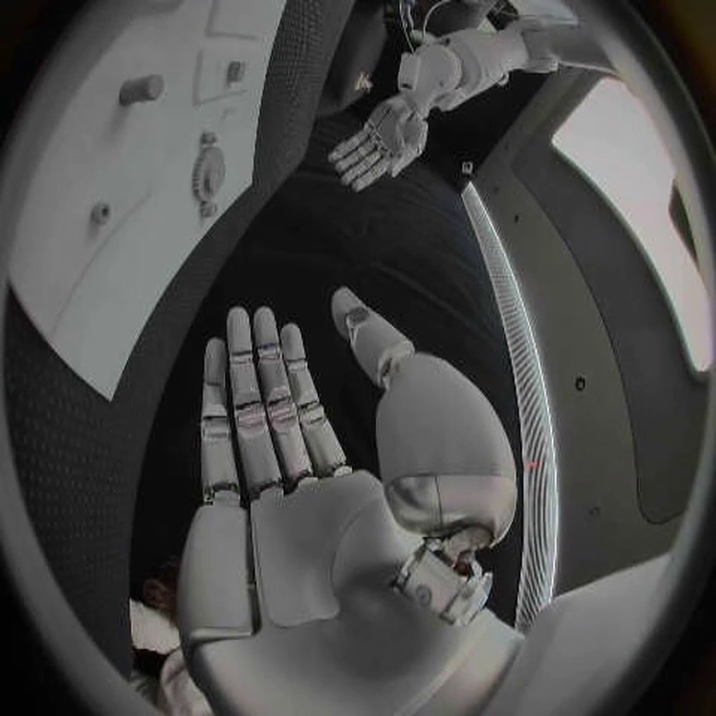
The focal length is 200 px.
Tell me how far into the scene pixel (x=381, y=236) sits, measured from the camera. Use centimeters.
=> Looks like 102.3 cm.
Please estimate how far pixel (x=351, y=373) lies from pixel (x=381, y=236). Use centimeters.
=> Around 67.5 cm, point to point.
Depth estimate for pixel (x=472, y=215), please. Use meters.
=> About 1.864 m.
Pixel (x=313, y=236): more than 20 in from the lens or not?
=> Yep
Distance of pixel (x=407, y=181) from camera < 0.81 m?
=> Nope
